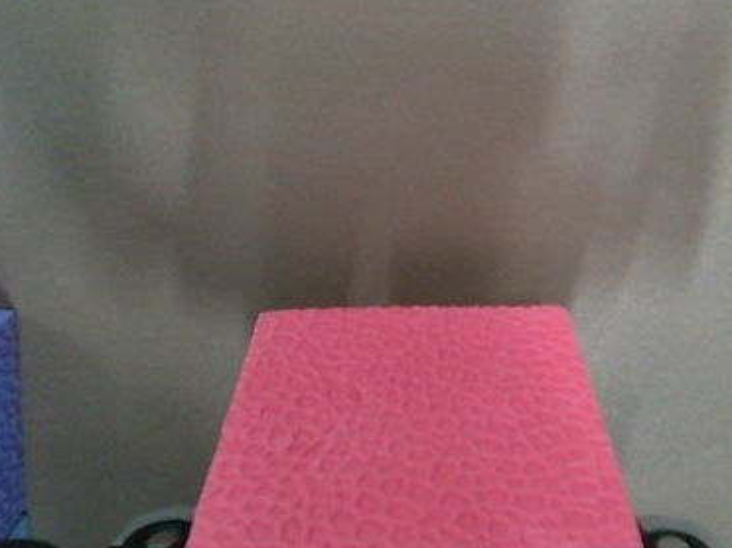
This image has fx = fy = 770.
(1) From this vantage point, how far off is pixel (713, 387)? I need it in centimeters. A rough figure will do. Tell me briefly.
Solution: Along the camera's viewing axis, pixel (713, 387) is 17 centimeters out.
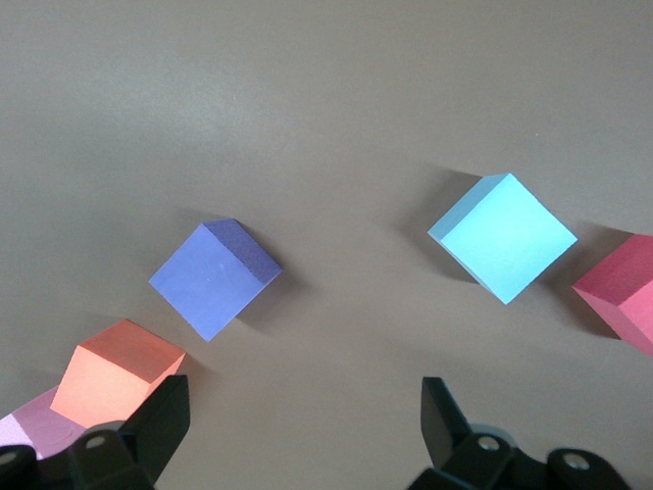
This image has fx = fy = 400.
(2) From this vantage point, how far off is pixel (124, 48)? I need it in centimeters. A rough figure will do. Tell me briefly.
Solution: Along the camera's viewing axis, pixel (124, 48) is 31 centimeters out.
